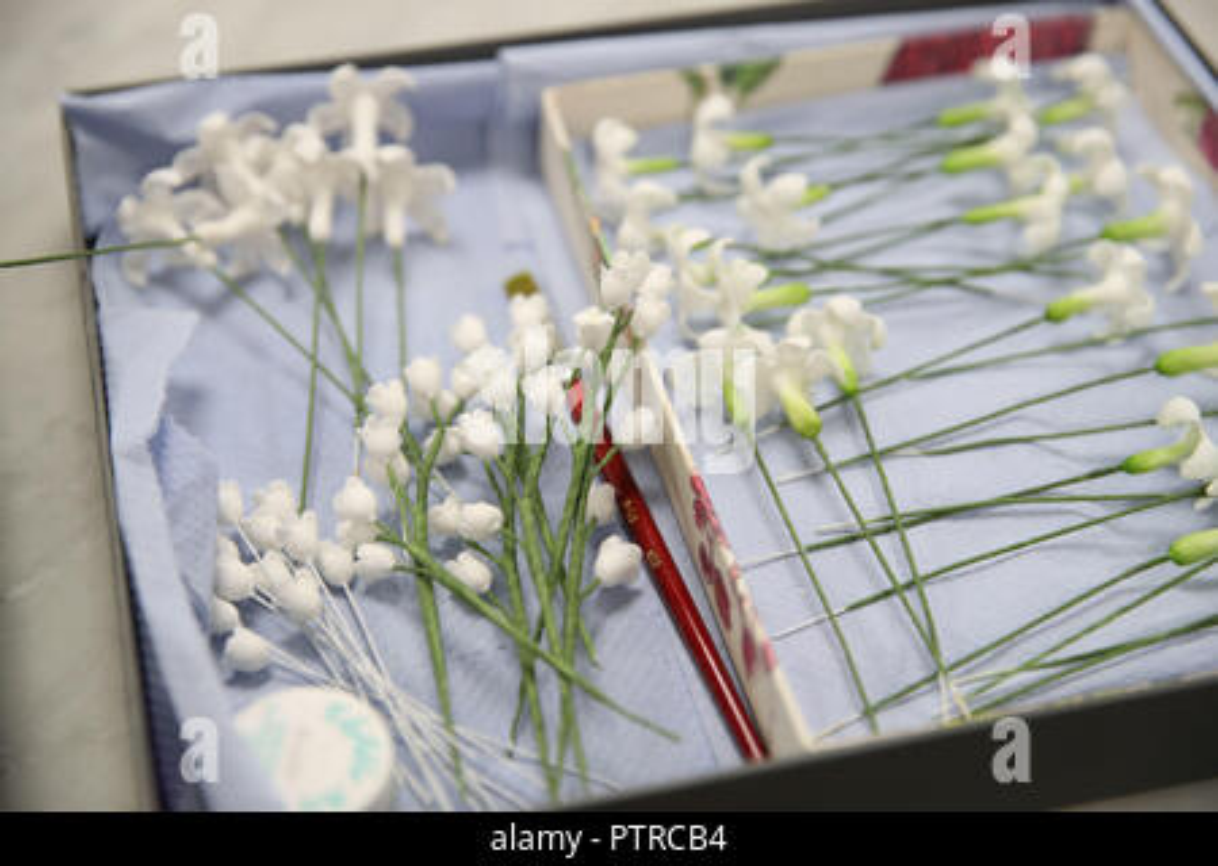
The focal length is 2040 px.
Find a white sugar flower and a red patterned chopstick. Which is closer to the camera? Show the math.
White sugar flower: pixel (1167, 220), depth ≈ 54.1 cm
Red patterned chopstick: pixel (675, 591), depth ≈ 48.1 cm
Comparison: 48.1 < 54.1
Closer to the camera: red patterned chopstick
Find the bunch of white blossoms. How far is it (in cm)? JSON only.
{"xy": [288, 182], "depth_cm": 55.3}
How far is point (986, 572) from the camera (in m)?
0.487
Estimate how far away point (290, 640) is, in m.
0.474
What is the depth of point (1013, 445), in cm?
51.4
